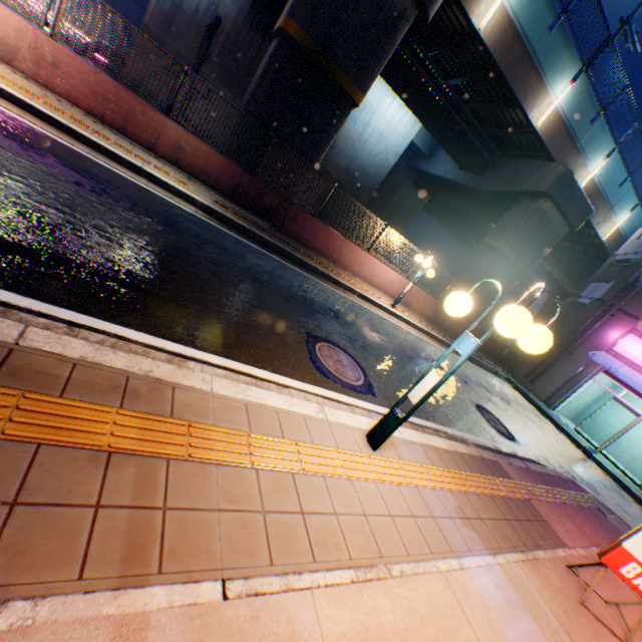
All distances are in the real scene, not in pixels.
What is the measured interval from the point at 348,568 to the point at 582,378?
18.9 metres

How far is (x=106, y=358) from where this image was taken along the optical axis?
8.12ft

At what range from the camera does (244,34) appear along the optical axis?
638 inches

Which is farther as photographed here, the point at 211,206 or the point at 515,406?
the point at 515,406

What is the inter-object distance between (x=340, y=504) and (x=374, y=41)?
1277cm

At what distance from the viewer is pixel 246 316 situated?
492cm

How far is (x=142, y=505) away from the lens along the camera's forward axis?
1.83 metres

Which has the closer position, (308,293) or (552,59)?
(308,293)

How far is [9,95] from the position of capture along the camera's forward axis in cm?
591

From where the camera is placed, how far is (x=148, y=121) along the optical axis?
325 inches

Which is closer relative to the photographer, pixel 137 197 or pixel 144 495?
pixel 144 495

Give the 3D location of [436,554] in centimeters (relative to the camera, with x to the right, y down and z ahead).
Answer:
(107, 215, 296)

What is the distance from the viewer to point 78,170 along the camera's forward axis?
5.51 metres

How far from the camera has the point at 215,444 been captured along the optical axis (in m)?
2.44

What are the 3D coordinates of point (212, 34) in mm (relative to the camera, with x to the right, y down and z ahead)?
(-3131, -8239, 9234)

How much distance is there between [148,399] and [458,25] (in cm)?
1677

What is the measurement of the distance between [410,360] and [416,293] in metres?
6.46

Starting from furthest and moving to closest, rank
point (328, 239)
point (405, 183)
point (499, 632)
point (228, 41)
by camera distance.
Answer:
point (405, 183), point (228, 41), point (328, 239), point (499, 632)

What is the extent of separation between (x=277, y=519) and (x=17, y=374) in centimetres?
191

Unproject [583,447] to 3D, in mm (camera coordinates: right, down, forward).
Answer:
(11128, 5383, 13617)

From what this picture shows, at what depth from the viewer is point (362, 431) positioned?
12.7 ft

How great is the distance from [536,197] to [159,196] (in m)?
17.4

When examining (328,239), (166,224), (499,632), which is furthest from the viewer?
(328,239)
